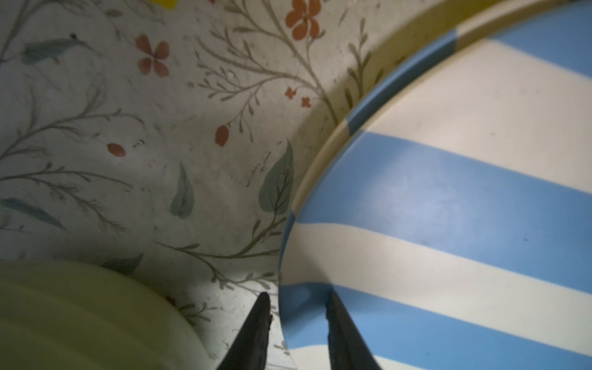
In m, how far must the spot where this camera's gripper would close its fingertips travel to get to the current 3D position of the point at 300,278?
0.014

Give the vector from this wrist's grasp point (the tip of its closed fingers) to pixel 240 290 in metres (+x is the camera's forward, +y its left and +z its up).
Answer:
(0.018, 0.029, -0.002)

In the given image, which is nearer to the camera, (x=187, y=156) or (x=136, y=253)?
(x=187, y=156)

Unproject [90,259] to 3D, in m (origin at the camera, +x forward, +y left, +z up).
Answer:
(0.114, 0.113, -0.038)

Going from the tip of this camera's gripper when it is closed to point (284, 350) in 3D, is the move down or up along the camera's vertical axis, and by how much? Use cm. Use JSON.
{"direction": "down", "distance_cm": 4.2}

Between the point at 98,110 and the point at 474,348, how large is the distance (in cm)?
19.5

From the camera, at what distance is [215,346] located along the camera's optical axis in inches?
5.10

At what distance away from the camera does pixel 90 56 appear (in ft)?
0.263

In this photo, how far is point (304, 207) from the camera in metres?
0.077

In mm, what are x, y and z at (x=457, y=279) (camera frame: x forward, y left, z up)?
(86, -67, -37)

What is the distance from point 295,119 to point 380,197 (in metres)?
0.042

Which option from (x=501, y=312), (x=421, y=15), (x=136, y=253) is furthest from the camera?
(x=136, y=253)

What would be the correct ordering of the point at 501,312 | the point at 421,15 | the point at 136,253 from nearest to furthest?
the point at 421,15
the point at 501,312
the point at 136,253

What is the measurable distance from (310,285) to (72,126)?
12.2cm

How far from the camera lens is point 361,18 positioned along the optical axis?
69 mm

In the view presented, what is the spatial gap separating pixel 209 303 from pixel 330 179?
10.0 cm

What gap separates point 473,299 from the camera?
0.089m

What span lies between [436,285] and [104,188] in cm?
15.6

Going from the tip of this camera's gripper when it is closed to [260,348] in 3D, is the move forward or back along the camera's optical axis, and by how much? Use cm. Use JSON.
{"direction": "back", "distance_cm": 2.0}

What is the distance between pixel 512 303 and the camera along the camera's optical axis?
0.285ft

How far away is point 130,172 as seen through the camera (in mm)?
95

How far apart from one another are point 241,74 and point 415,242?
0.296ft

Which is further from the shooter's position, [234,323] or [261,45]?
[234,323]

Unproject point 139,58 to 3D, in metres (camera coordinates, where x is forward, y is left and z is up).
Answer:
(0.079, 0.060, 0.045)

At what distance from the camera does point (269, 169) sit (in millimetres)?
89

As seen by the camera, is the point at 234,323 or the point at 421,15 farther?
the point at 234,323

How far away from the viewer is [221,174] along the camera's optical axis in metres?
0.092
